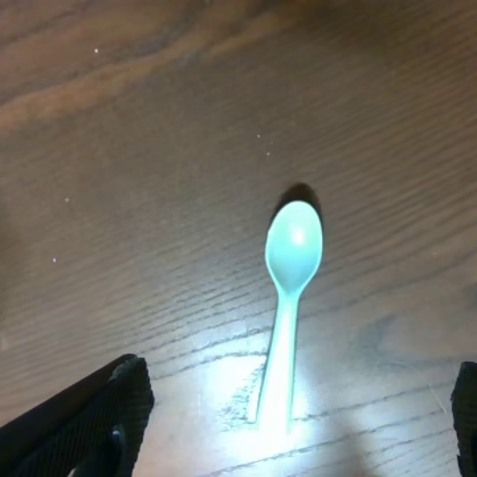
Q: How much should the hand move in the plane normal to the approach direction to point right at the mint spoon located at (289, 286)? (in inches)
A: 0.2 inches to the left, then 2.4 inches down
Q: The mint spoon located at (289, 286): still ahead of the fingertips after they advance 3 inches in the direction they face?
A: yes
